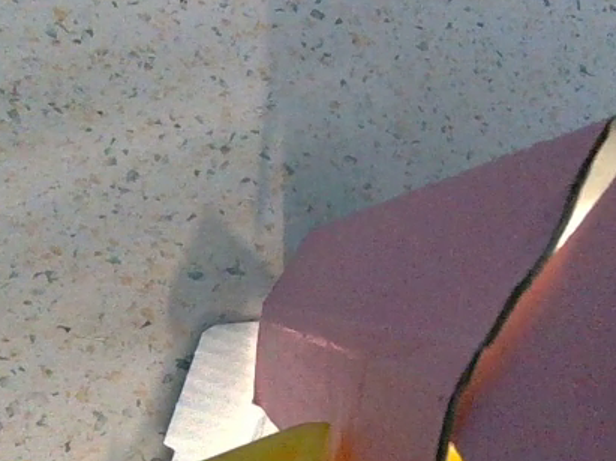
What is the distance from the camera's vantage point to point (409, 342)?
6.8 cm

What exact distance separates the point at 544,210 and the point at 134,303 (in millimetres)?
140

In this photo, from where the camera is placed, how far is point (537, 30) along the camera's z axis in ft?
0.742

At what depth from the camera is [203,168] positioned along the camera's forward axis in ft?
0.605

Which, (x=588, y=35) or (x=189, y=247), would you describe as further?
(x=588, y=35)

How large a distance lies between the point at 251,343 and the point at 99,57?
3.85 inches

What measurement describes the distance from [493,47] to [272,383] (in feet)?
0.506

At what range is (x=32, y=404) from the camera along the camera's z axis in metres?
0.163

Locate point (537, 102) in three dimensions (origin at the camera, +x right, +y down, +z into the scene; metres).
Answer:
(0.089, -0.050, 0.221)

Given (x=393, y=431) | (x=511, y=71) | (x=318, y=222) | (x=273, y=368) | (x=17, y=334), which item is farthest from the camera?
(x=511, y=71)

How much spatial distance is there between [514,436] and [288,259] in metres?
0.141

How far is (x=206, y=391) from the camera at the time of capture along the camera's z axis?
0.175m

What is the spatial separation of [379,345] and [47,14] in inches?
6.16

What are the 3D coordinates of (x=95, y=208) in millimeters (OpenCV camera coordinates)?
(-62, -6, 175)

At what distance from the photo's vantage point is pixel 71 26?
0.181 metres

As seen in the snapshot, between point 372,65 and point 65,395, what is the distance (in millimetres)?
143

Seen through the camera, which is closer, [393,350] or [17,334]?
[393,350]

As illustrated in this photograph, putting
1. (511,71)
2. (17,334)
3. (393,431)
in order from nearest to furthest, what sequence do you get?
(393,431), (17,334), (511,71)

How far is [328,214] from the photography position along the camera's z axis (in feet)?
0.633

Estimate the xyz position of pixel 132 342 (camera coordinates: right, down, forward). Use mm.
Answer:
(-50, 32, 172)

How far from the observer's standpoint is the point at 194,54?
7.44 inches

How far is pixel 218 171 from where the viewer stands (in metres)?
0.185

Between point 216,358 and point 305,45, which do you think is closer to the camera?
point 216,358
